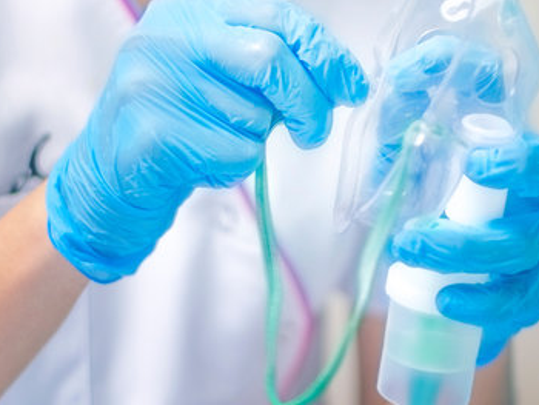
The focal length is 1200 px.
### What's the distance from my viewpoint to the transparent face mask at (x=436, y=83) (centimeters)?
about 48.0 cm

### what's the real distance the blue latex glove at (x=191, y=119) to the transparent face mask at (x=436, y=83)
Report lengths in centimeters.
about 9.8 cm

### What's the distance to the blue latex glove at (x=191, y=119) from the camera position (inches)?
about 18.3 in

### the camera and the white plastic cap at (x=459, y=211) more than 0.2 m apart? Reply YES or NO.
YES

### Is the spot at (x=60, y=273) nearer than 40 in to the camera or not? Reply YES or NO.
YES

